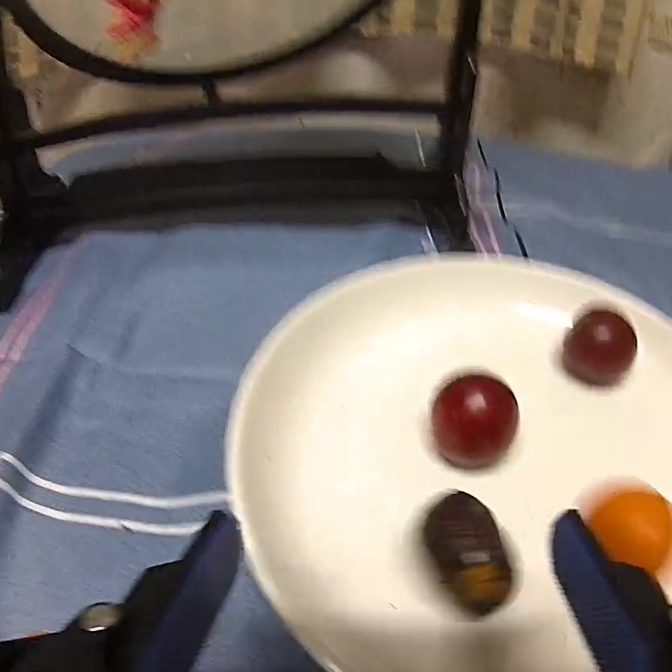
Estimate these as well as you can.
Q: On a centred gripper, which side is a bumper pad against the dark brown fruit at (469, 555) least needed, left or right?
A: Left
Q: To move the dark brown fruit at (469, 555) toward the middle of the image, do I slide it left or right?
A: Left
